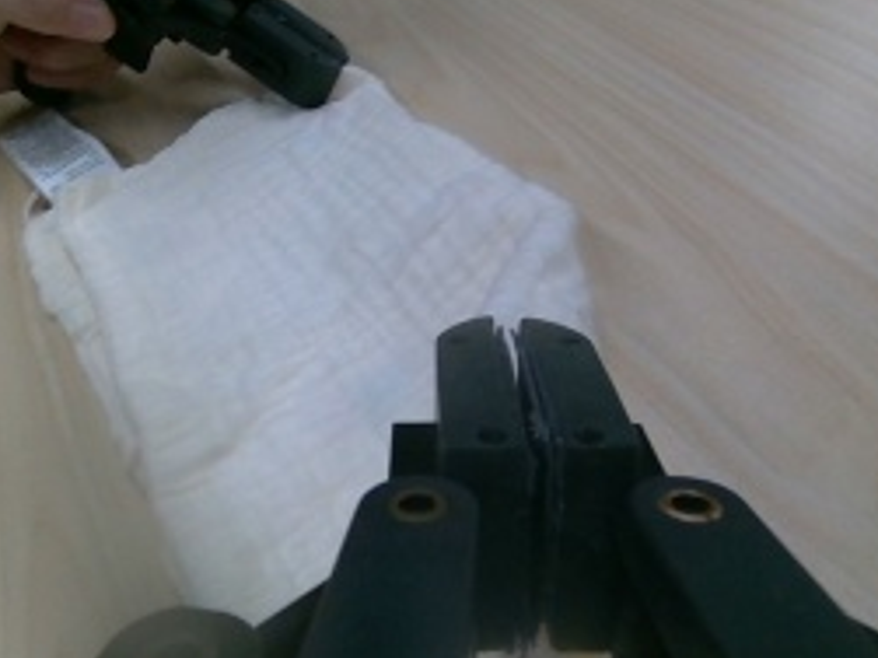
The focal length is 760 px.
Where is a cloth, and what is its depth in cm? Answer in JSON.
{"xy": [257, 267], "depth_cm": 24.6}
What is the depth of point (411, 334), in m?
0.210
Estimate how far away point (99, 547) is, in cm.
19.4
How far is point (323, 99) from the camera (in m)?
0.293
